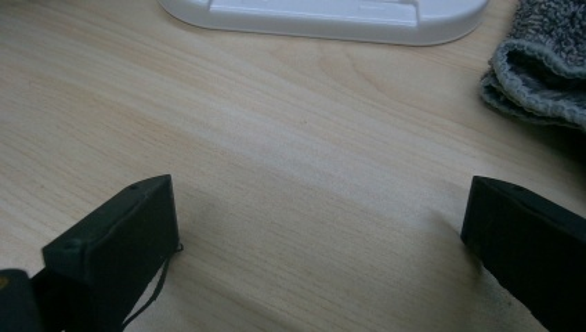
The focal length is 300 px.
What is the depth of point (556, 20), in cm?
11.3
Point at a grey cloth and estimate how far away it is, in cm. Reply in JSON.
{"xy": [534, 80], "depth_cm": 10.2}
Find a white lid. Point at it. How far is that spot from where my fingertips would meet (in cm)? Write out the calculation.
Where the fingertips would meet: pixel (316, 189), depth ≈ 11.2 cm
White lid: pixel (409, 22), depth ≈ 13.0 cm
Forward = object depth − fingertip depth = 13.0 − 11.2 = 1.8 cm
Right of the fingertips ≈ 4.2 cm
Down from the fingertips ≈ -7.1 cm
Distance = √(forward² + right² + down²) = √(1.8² + 4.2² + (-7.1)²) = 8.4 cm
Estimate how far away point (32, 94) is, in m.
0.126
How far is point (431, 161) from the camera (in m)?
0.110
